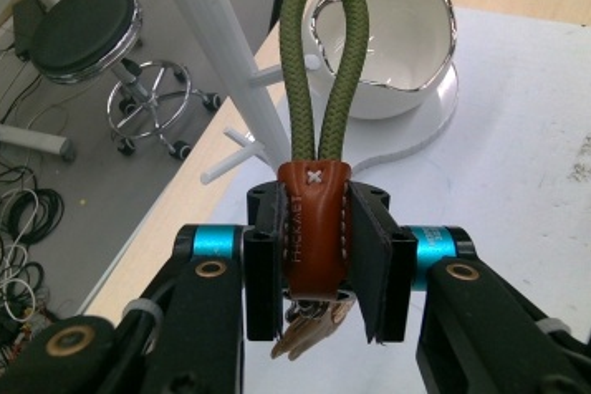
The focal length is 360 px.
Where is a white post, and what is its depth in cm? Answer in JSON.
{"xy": [227, 63], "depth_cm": 16.5}
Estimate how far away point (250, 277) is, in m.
0.076
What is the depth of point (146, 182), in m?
1.235
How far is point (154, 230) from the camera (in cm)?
40.7
